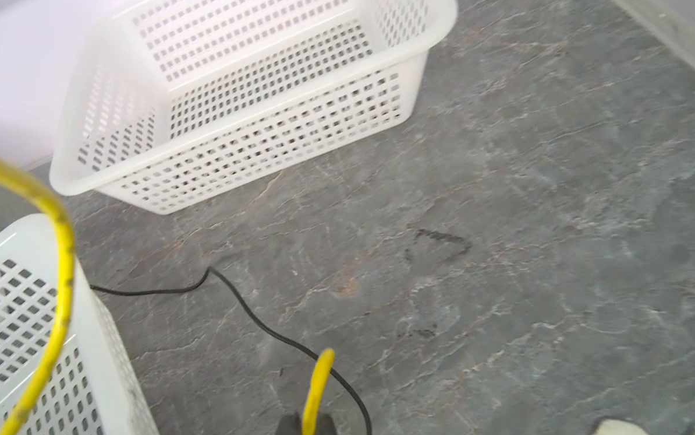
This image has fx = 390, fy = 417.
- Can you tell me which is farther away, the point at [2, 101] or the point at [612, 31]?
- The point at [2, 101]
- Find the distance between the point at [511, 131] and the camera. No need to be exact. Say it as you would aloud.
- Thirty-five centimetres
- Can you tell me which is farther away, the point at [248, 113] or the point at [470, 5]?
- The point at [470, 5]
- Depth estimate for the point at [21, 25], please. No need to be exact. Say it as you would aloud.
- Forty-one centimetres
- Depth to the point at [656, 342], please. No need to be exact. Say it as you would aloud.
- Twenty-five centimetres
